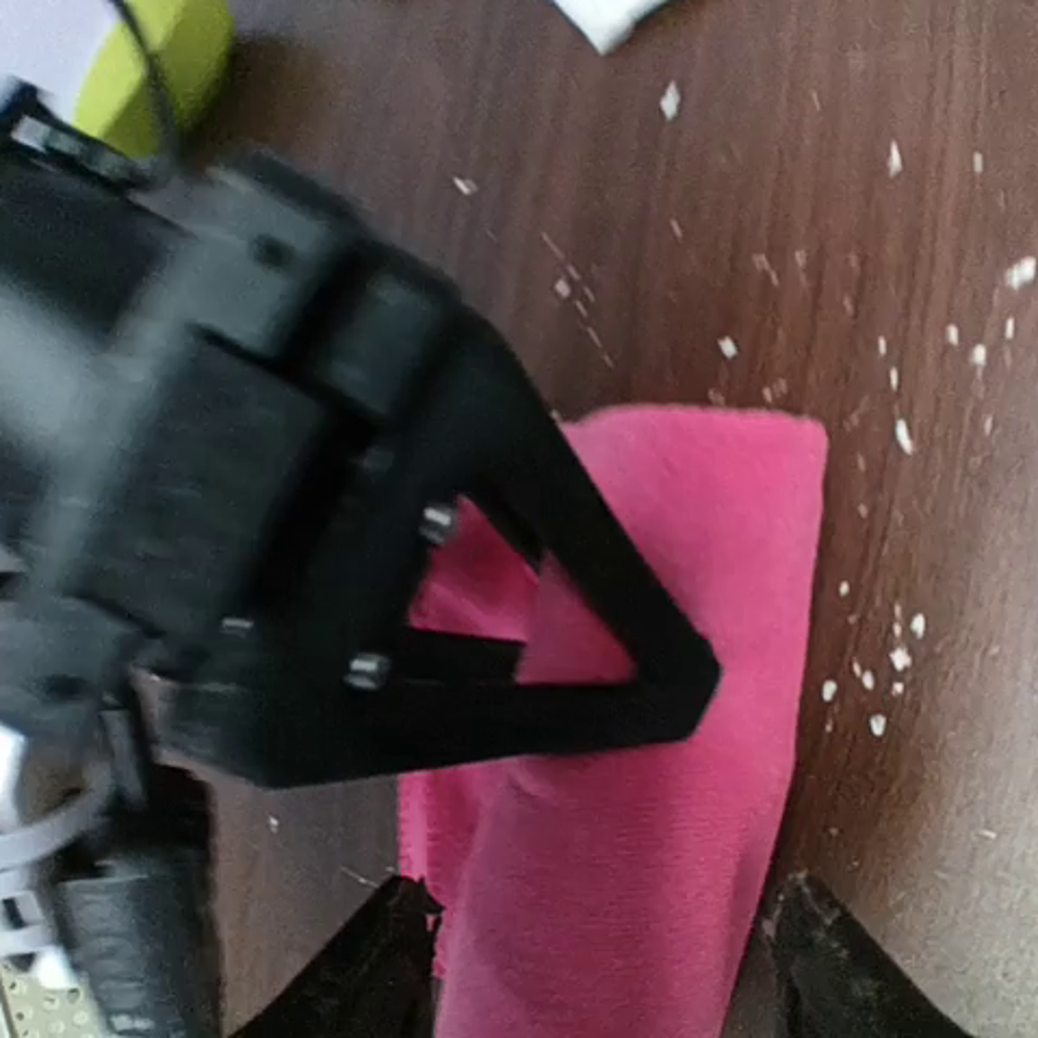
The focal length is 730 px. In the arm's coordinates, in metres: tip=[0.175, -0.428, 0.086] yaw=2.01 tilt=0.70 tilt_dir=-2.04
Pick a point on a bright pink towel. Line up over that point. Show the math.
Bright pink towel: pixel (597, 880)
Going straight down, the gripper lands at: (703, 838)
Gap right in the image ≈ -0.017 m
Gap up in the image ≈ -0.008 m
Image right, in the arm's axes = (cos(yaw), sin(yaw)) = (cos(2.01), sin(2.01)) = (-0.425, 0.905)
Image up, in the arm's axes = (-sin(yaw), cos(yaw)) = (-0.905, -0.425)
Move = gap right · image right + gap up · image up = -0.017 · (-0.425, 0.905) + (-0.008) · (-0.905, -0.425) = (0.014, -0.012) m
New position = tip + move = (0.175, -0.428) + (0.014, -0.012) = (0.189, -0.440) m
Length of the move = √(0.014² + (-0.012)²) = 0.018 m
Lined up to begin with (within 0.02 m)? 0.018 < 0.02, so yes
